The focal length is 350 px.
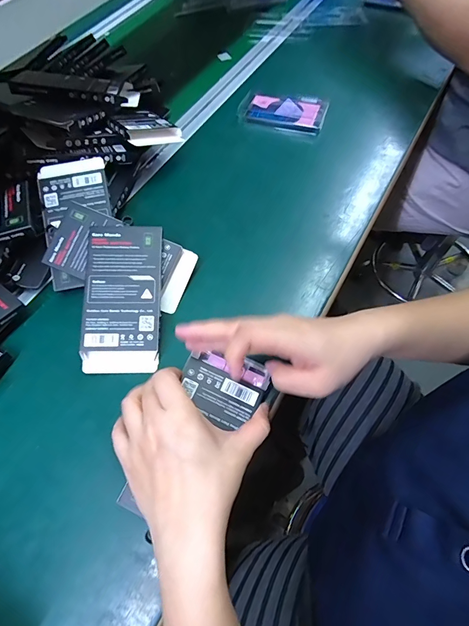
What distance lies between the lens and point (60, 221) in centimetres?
38.3

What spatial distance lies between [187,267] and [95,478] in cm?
22.8

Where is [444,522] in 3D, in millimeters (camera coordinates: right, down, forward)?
(128, 127, 219)

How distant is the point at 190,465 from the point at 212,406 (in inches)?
2.67

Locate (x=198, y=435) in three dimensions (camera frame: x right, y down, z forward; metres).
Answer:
(-0.028, 0.092, 0.266)

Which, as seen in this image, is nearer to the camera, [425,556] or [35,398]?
[425,556]

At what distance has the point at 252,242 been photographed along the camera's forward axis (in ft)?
1.383

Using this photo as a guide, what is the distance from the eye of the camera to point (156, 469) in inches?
10.23

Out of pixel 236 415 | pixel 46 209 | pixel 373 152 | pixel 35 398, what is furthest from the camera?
pixel 373 152

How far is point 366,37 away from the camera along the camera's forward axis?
632mm

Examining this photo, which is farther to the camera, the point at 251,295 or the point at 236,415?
the point at 251,295

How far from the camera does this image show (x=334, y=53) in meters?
0.631

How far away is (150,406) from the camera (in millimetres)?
279

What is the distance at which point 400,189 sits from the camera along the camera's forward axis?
68.9 centimetres

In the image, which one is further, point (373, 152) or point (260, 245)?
point (373, 152)

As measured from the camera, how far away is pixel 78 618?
266 mm

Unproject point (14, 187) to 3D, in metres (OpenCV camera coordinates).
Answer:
(-0.255, -0.146, 0.390)

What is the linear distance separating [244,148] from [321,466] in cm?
47.9

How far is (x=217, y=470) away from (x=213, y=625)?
0.088 m

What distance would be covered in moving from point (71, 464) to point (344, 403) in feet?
1.174

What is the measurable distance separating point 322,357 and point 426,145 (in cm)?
57.5

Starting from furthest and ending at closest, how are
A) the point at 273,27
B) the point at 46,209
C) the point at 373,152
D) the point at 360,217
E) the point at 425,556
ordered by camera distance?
the point at 273,27 > the point at 373,152 > the point at 360,217 > the point at 46,209 > the point at 425,556

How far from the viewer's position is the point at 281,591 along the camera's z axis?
1.508 ft
